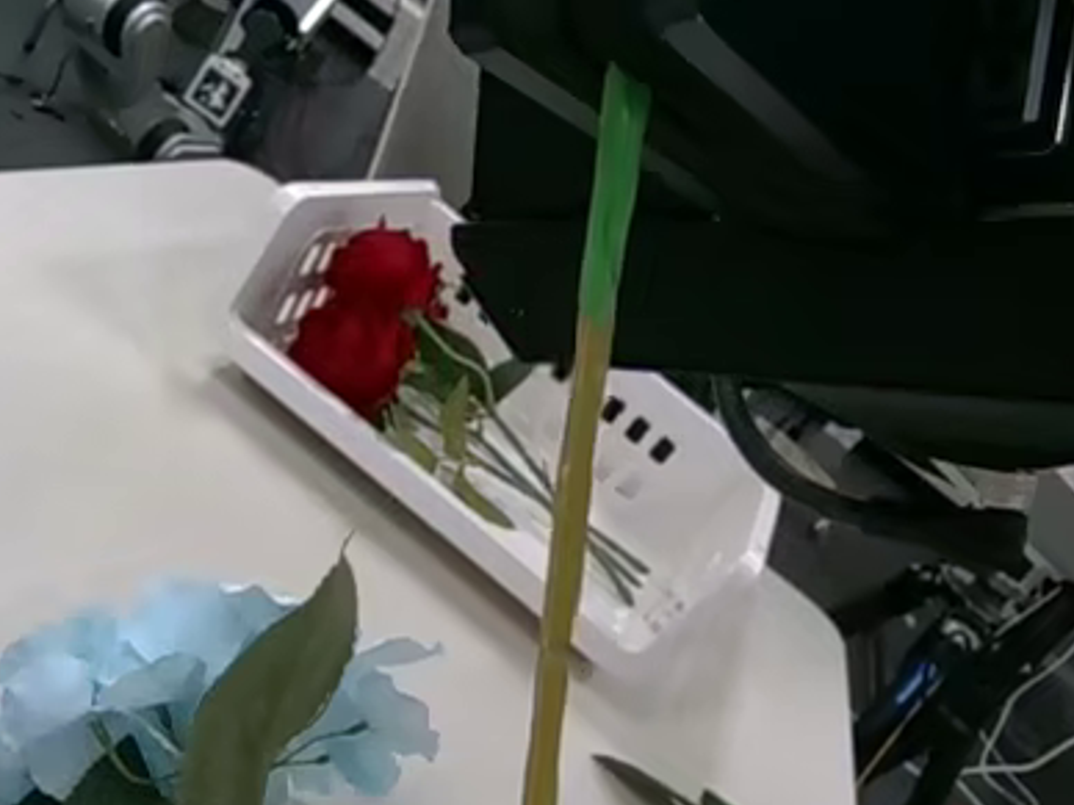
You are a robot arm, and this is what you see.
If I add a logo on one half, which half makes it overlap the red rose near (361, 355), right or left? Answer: left
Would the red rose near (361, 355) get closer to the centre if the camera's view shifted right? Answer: no
